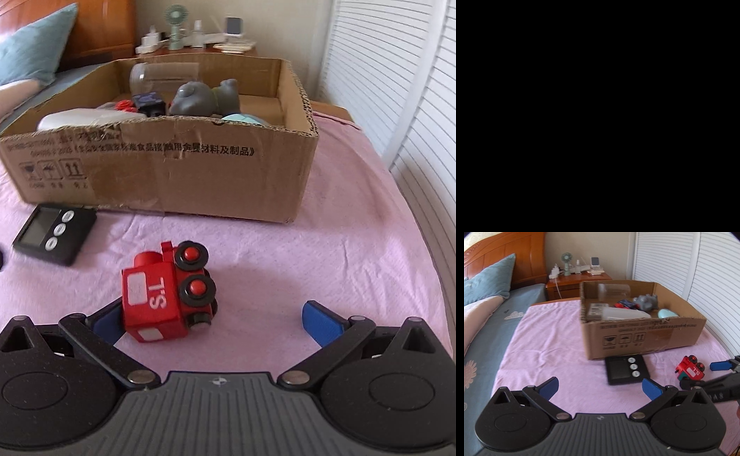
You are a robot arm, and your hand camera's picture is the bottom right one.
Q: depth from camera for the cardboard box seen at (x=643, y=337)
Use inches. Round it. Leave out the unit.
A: 8
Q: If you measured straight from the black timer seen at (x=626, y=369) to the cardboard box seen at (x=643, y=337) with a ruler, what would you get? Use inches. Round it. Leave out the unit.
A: 2
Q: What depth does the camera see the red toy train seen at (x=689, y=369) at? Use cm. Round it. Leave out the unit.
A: 17
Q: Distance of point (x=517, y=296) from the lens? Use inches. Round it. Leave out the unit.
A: 27
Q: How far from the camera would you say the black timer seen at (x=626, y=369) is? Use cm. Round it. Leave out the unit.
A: 20
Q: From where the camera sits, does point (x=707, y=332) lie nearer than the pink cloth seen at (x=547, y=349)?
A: No
